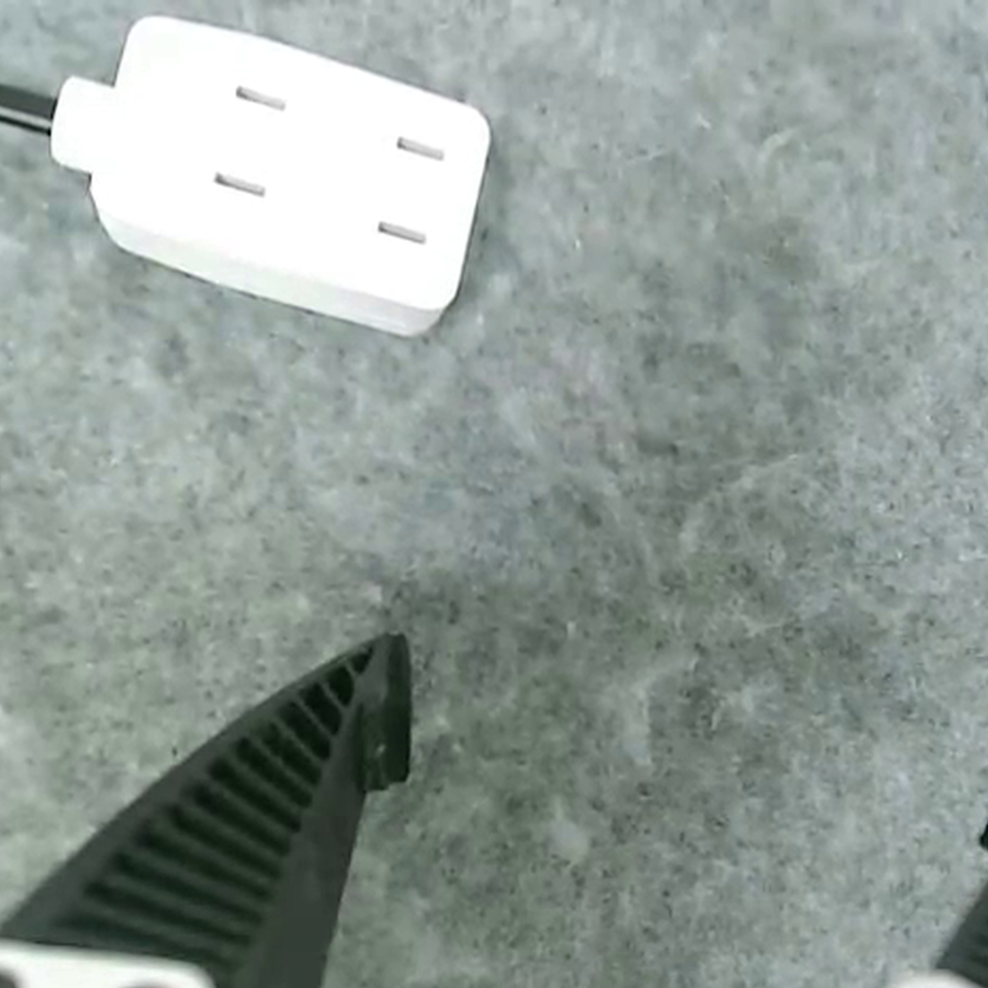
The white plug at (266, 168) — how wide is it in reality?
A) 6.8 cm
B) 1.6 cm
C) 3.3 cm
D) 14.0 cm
C) 3.3 cm
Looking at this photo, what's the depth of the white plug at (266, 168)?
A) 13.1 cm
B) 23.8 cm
A) 13.1 cm
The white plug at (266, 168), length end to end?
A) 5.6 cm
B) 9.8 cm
A) 5.6 cm
